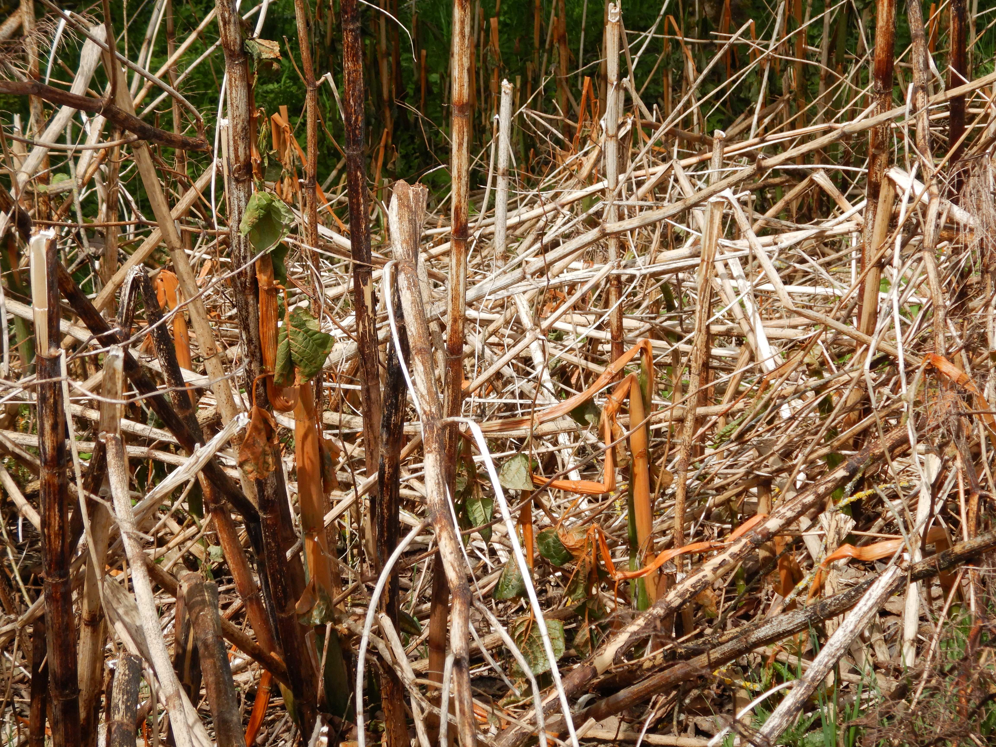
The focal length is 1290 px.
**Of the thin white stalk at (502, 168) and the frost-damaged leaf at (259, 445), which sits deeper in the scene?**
thin white stalk

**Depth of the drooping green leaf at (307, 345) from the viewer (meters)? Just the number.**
1.27

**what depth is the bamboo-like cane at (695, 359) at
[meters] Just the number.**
1.47

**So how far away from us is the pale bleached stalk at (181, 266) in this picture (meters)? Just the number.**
1.31

